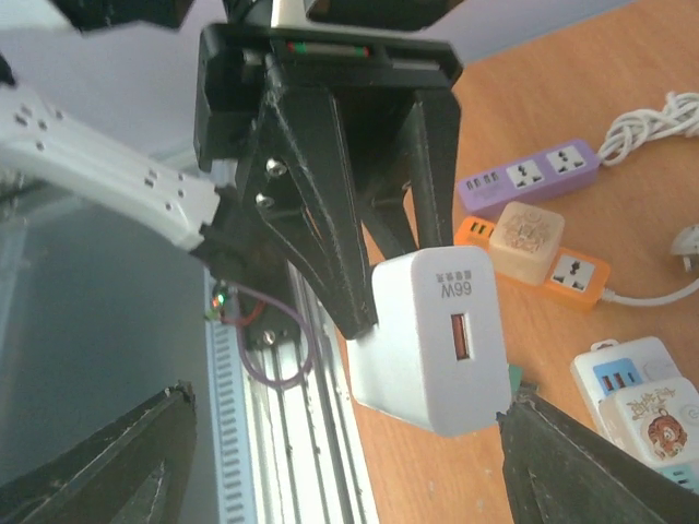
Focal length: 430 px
> Using only one horizontal arrow key, which one, left or right, walks a crosshair from the white wall adapter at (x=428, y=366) onto the long white power strip?
Right.
> Reading the scene left to right like a line of text, which comes first, the long white power strip or the white wall adapter?
The white wall adapter.
> Left or right: which direction should I push the orange socket block at (x=474, y=231) to widen its gap from the photo's centre line?
Right.
> If a depth image from this camera shows near things brighter, would the orange socket block at (x=474, y=231) appear brighter than the white wall adapter?
No.
